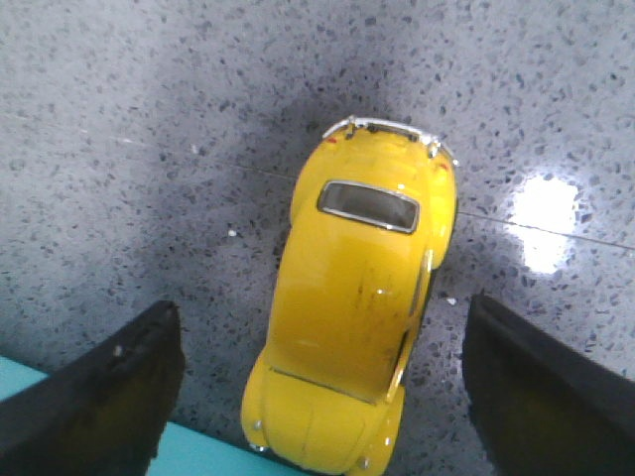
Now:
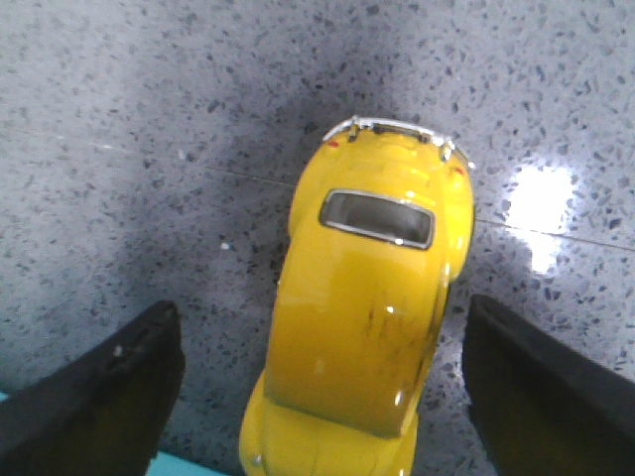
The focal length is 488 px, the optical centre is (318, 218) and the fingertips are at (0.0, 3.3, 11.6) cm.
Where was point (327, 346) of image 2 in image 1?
[321, 320]
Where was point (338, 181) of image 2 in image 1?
[335, 173]
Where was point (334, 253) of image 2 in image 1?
[330, 236]
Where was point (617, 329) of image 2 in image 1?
[587, 315]
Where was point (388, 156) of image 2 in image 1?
[380, 152]
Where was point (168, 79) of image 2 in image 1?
[184, 80]
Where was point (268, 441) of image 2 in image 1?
[267, 407]
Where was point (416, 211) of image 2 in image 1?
[403, 201]
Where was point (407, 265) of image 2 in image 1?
[394, 247]
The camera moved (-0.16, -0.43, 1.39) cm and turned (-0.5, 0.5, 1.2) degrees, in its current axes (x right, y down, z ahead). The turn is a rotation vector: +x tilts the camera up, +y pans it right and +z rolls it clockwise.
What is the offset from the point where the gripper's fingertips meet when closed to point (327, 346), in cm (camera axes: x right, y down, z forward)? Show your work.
Same point in image 1: (321, 320)
Lens distortion: small
Without the rotation = (321, 320) rotated by (0.5, -0.5, -1.2) degrees = (319, 316)
Shift in y = 316 - 346 = -30 px
Pixels from centre = 316 - 218 = 98 px
Depth = (focal length * move down - pixels from centre * move ahead) / shift = (488 * (-0.43) - 98 * 1.39) / (-30) = (-209.84 - 136.22) / (-30) = -346.06 / (-30) = 11.5 cm
Right of the camera = (x - centre x) * depth / focal length = (327 - 318) * 11.5 / 488 = 0.2 cm
Down from the camera = (y - centre y) * depth / focal length = (346 - 218) * 11.5 / 488 = 3.0 cm
Offset = (right, down, depth) - fingertips = (0.2, 3.0, 11.5) - (0.0, 3.3, 11.6) = (0.2, -0.3, -0.1) cm
Between the fingers? yes
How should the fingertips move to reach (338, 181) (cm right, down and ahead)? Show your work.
Same point in image 1: (335, 173)
Lens distortion: small
Without the rotation = (335, 173) rotated by (0.5, -0.5, -1.2) degrees = (330, 168)
Shift in y = 168 - 181 = -13 px
Pixels from centre = 168 - 218 = -50 px
Depth = (focal length * move down - pixels from centre * move ahead) / shift = (488 * (-0.43) - (-50) * 1.39) / (-13) = (-209.84 - (-69.5)) / (-13) = -140.34 / (-13) = 10.8 cm
Right of the camera = (x - centre x) * depth / focal length = (338 - 318) * 10.8 / 488 = 0.4 cm
Down from the camera = (y - centre y) * depth / focal length = (181 - 218) * 10.8 / 488 = -0.8 cm
Offset = (right, down, depth) - fingertips = (0.4, -0.8, 10.8) - (0.0, 3.3, 11.6) = (0.4, -4.1, -0.8) cm
Between the fingers? no
